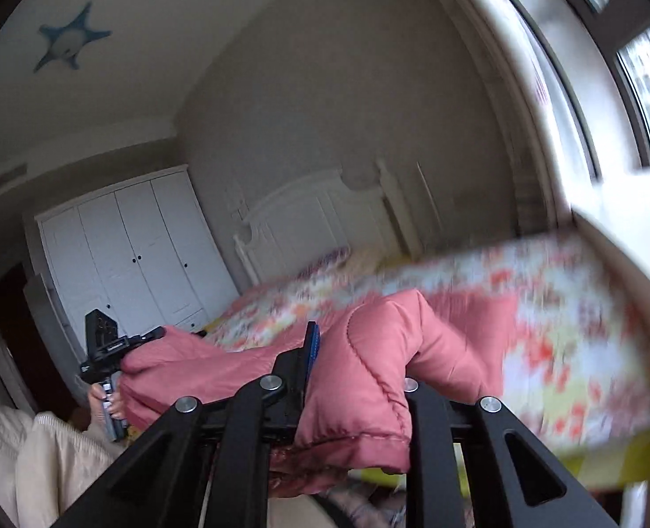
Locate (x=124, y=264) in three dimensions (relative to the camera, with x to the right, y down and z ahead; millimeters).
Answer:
(-1821, 4, 1978)

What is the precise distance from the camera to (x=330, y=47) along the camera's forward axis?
51.47 inches

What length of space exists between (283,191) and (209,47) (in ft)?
5.258

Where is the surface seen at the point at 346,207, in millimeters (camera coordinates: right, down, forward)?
(134, -348, 1663)

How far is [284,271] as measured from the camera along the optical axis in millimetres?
2194

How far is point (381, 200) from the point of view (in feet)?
4.987

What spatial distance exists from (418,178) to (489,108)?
0.563 metres

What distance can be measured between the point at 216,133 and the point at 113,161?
1285mm

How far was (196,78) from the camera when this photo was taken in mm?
2028

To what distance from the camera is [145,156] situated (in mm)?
2422

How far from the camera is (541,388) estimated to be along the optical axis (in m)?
0.219

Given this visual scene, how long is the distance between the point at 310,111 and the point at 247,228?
1172 mm

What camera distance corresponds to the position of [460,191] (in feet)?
4.165

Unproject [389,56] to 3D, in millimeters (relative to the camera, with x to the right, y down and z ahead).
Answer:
(343, -1144, 1152)

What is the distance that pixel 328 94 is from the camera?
4.758 feet

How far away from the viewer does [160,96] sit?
203.5cm

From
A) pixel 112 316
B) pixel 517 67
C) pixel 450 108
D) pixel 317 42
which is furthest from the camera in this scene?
pixel 112 316

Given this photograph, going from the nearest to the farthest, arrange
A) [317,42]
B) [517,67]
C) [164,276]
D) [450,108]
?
[517,67], [450,108], [317,42], [164,276]

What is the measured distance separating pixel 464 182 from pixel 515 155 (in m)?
0.418

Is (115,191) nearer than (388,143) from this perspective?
No

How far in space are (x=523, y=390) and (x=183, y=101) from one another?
3337 millimetres

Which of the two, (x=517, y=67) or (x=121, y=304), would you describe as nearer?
(x=517, y=67)
